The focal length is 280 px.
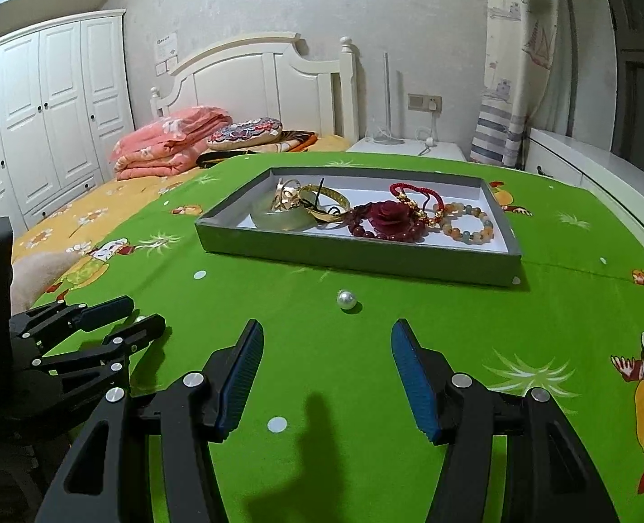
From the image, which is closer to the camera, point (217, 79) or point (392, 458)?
point (392, 458)

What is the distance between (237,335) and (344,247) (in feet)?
0.333

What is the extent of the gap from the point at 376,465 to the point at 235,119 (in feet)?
5.965

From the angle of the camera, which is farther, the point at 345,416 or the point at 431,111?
the point at 431,111

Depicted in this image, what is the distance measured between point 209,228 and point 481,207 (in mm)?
298

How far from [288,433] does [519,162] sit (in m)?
1.031

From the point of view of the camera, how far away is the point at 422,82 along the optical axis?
1.112 metres

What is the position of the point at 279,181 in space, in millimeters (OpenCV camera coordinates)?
(-61, -114, 382)

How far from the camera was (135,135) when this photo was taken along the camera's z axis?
1284 millimetres

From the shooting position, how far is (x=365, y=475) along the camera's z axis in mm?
103

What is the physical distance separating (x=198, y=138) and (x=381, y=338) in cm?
152.4

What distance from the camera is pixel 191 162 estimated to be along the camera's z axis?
1257 millimetres

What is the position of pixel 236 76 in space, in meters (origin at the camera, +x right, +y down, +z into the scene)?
(-0.515, -1.102, 1.350)

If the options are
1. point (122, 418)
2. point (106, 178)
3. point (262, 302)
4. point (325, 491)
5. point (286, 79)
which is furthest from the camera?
point (106, 178)

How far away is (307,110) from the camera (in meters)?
1.370

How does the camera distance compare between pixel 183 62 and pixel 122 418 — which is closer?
pixel 122 418

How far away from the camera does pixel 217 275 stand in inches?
9.44

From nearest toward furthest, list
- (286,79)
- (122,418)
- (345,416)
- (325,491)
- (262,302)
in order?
1. (122,418)
2. (325,491)
3. (345,416)
4. (262,302)
5. (286,79)

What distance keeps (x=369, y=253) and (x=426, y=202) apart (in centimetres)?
12.1

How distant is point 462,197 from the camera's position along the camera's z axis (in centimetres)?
31.4

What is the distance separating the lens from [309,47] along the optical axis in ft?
3.864

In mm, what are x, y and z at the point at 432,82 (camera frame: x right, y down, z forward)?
(543, -884, 1092)

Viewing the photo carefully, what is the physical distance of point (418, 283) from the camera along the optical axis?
20.6 cm
